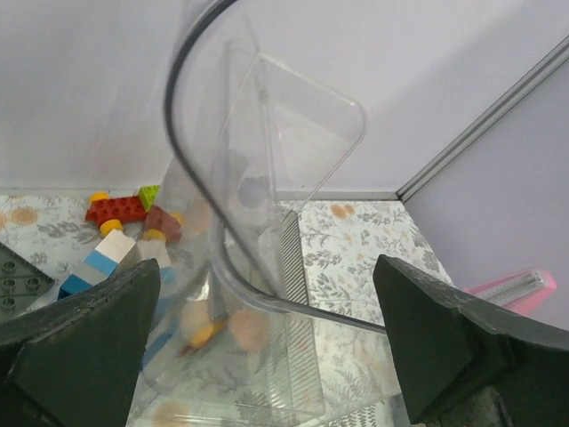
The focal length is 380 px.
(1) Would the surface at <52, 306> be farther from the viewpoint than the surface at <521, 53>?
[1] Yes [2] No
Solution: 2
(2) Say the depth of the surface at <352, 310>.
[1] 66.6 centimeters [2] 36.9 centimeters
Solution: 1
(3) Determine whether the surface at <549, 90> or the surface at <358, 112> is closer to the camera.
[1] the surface at <549, 90> [2] the surface at <358, 112>
Solution: 2
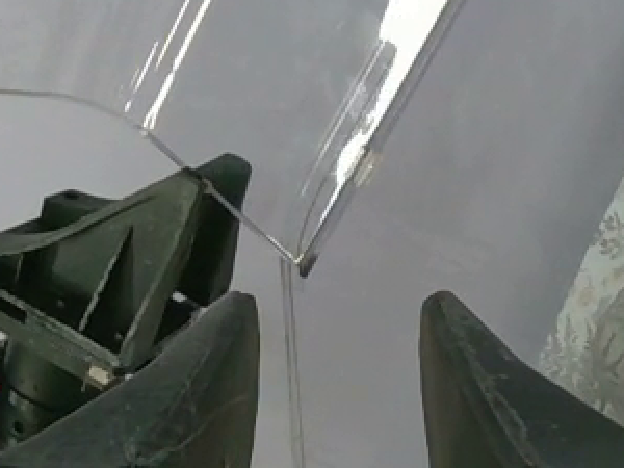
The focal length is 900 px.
(4) Would the surface at <464, 121> be farther from the viewpoint than the surface at <44, 265>?
[1] Yes [2] No
Solution: 1
(5) Say the depth of the surface at <283, 44>.
[1] 75.4 centimeters [2] 44.1 centimeters [3] 25.8 centimeters [4] 128.8 centimeters
Solution: 1
(6) Determine whether the surface at <591, 466> or the surface at <188, 223> is closer to the camera.
[1] the surface at <591, 466> [2] the surface at <188, 223>
Solution: 1
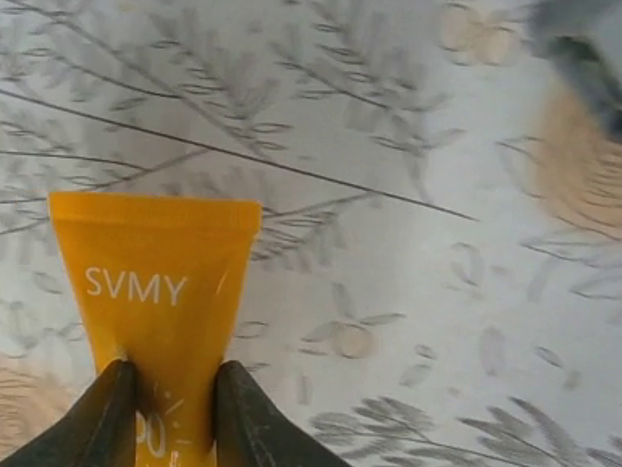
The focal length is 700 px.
(7) Would the surface at <459, 441> be farther from the viewpoint than the surface at <293, 16>?
[1] No [2] Yes
Solution: 2
(8) Say the depth of the surface at <420, 134>.
[1] 24.3 centimeters [2] 17.0 centimeters
Solution: 2
(9) Determine whether the surface at <142, 319> or the surface at <419, 44> is closer to the camera.
[1] the surface at <419, 44> [2] the surface at <142, 319>
Solution: 2
